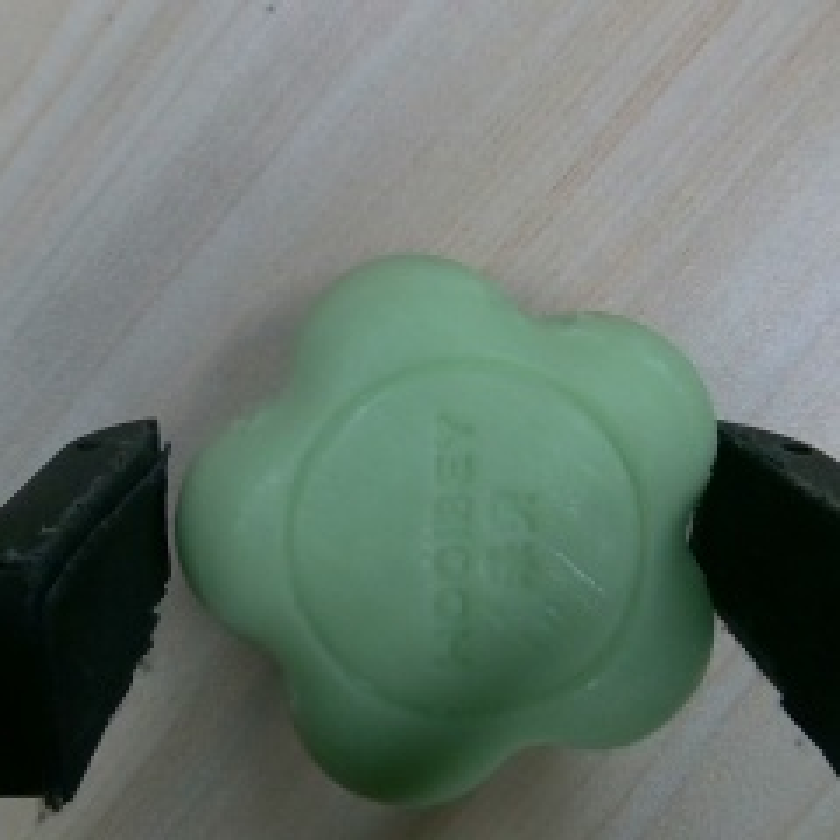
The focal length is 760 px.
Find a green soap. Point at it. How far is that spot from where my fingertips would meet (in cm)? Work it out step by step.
Where the fingertips would meet: at (429, 470), depth: about 11.4 cm
Green soap: at (432, 516), depth: about 8.1 cm
Ahead = object depth - fingertip depth = 8.1 - 11.4 = -3.3 cm
Right of the fingertips: about -0.2 cm
Down from the fingertips: about 0.3 cm
Distance = sqrt(ahead^2 + right^2 + down^2) = sqrt((-3.3)^2 + (-0.2)^2 + 0.3^2) = 3.3 cm
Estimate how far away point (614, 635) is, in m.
0.082
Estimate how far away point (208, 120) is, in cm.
11.8
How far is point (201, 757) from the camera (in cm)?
11.9
